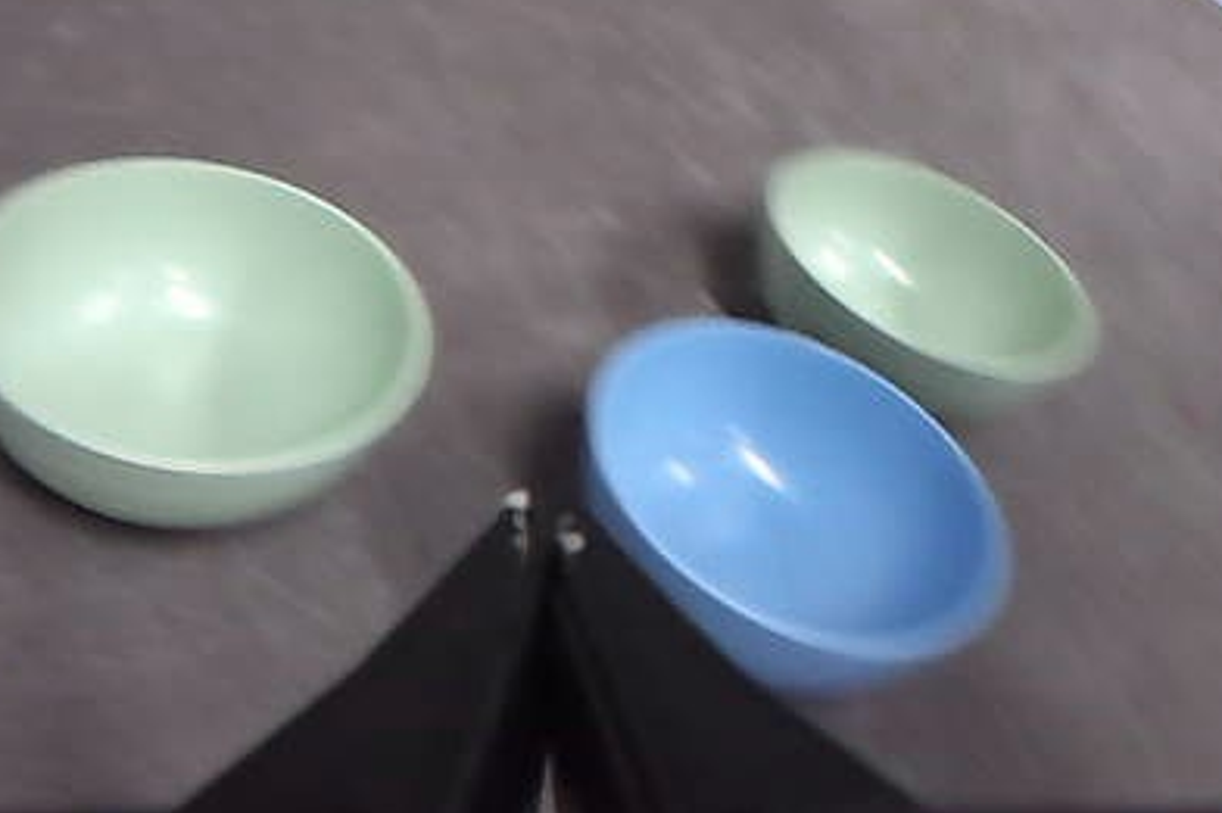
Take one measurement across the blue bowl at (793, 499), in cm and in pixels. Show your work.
Real size ≈ 13.7 cm
Edge pixels: (629, 337), (946, 655)
Size in the image = √((946 - 629)² + (655 - 337)²) = 449 px
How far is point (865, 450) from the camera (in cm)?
49.2
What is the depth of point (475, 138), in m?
0.640
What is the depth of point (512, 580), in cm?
11.1
